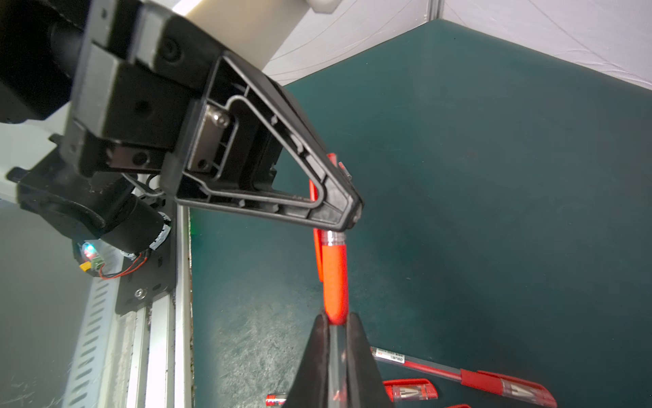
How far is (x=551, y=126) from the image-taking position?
0.346 metres

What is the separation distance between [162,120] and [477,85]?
1.673ft

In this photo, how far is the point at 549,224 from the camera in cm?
26.3

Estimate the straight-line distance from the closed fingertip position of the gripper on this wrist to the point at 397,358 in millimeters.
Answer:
156

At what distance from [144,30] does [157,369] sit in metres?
0.293

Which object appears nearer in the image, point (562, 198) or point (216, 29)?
point (216, 29)

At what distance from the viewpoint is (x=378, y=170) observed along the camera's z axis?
34.9 cm

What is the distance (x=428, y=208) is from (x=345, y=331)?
0.241m

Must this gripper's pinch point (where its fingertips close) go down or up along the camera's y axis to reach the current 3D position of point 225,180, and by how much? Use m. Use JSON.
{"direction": "up", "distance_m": 0.060}

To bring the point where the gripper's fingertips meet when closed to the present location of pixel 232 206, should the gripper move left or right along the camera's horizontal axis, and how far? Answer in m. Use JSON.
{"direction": "left", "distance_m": 0.048}

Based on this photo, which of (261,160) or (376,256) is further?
(376,256)

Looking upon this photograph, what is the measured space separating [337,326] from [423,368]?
0.539 ft

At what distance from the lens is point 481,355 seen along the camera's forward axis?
205mm

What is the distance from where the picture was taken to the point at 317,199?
100 millimetres

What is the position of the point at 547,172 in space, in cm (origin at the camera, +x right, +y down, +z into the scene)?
(28.2, -3.2, 30.1)

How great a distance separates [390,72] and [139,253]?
0.552 metres

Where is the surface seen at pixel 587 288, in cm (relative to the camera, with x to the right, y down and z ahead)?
(24.7, 8.2, 22.2)

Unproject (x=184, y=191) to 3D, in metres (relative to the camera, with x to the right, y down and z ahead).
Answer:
(-0.073, -0.003, 0.112)

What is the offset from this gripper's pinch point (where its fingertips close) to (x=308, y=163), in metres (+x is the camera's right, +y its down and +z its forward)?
(-0.011, -0.065, 0.006)

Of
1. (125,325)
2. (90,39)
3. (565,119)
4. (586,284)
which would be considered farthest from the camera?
(565,119)

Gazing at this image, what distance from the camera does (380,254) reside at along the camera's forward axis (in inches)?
10.75

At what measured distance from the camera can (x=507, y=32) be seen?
1.616 feet

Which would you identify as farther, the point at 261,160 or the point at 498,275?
the point at 498,275

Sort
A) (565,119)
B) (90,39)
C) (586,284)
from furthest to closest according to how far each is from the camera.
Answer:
(565,119) > (586,284) > (90,39)

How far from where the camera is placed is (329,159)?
0.104m

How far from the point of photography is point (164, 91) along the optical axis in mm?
95

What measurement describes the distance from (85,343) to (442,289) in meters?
0.409
